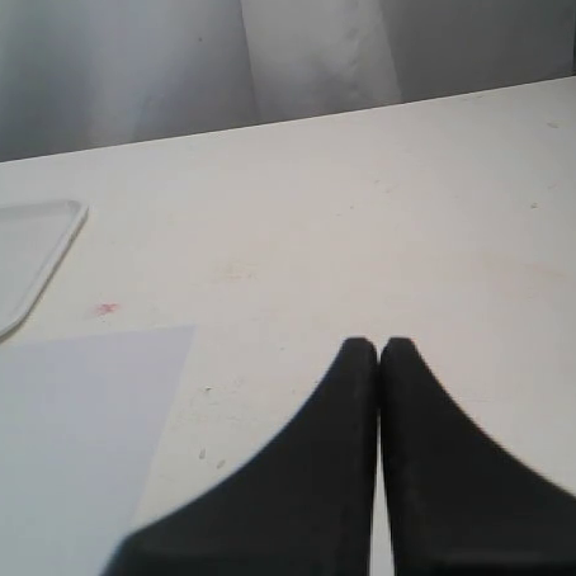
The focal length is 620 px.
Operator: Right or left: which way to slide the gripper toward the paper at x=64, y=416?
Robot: left
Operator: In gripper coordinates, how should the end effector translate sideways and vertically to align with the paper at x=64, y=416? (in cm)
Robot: left: 17.2 centimetres, down: 14.3 centimetres
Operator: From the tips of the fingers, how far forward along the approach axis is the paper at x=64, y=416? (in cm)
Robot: 20.2 centimetres
